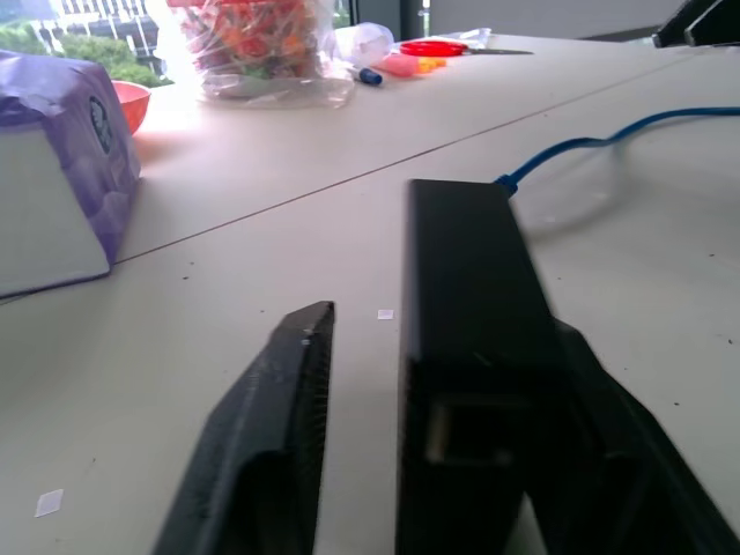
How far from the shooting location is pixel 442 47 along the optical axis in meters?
0.569

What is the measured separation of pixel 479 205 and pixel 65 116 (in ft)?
0.539

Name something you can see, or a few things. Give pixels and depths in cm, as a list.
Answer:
- small black box (463, 335): 6.8 cm

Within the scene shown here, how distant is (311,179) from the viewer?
0.257 meters

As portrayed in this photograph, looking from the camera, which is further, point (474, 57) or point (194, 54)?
point (474, 57)

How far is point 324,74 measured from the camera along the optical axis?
1.448 feet

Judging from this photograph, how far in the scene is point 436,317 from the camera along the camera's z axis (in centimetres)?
7.0

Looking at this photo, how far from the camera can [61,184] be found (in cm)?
16.2

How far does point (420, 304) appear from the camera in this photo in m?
0.071

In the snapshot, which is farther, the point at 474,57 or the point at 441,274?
the point at 474,57

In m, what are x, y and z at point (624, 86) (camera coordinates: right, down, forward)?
(0.234, -0.177, 0.413)

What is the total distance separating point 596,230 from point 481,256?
0.431ft

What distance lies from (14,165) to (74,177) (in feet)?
0.060

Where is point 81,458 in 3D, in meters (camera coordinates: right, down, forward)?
(-0.073, 0.046, 0.114)

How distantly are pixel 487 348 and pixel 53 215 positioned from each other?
6.74 inches

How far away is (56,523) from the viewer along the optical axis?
0.100 metres

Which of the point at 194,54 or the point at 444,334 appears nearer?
the point at 444,334

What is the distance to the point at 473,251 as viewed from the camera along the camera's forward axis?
0.079 meters
